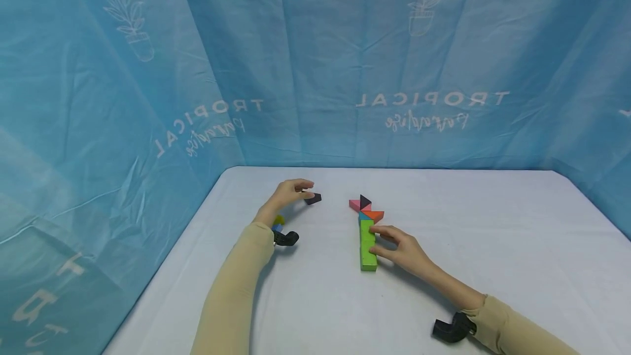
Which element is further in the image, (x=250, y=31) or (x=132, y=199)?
(x=250, y=31)

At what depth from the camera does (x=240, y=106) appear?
0.65 meters

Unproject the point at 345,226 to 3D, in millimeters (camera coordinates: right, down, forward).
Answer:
(58, 136, 585)

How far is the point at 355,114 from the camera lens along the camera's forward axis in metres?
0.67

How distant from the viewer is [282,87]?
625 millimetres

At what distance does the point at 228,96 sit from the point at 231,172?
0.26 m

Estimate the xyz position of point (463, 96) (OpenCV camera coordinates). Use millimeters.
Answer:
(360, -226, 605)

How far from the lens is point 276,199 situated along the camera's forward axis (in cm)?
53.1

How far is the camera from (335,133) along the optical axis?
2.330ft

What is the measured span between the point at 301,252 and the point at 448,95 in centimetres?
56.6

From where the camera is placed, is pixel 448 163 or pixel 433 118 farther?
pixel 448 163

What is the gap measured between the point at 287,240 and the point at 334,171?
34.2 cm

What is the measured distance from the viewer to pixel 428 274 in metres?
0.42

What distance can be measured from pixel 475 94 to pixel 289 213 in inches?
22.70

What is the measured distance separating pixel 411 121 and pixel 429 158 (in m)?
0.15

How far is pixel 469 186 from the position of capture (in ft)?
2.21

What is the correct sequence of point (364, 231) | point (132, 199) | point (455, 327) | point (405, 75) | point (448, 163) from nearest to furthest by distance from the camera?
point (455, 327)
point (132, 199)
point (364, 231)
point (405, 75)
point (448, 163)

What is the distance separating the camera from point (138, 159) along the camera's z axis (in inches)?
17.40

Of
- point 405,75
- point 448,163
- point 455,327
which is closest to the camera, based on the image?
point 455,327

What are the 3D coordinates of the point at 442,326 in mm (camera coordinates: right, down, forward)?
(197, 272, 389)

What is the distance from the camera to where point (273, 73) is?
60.2 cm

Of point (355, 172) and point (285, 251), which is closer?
point (285, 251)

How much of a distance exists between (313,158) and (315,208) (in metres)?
0.21
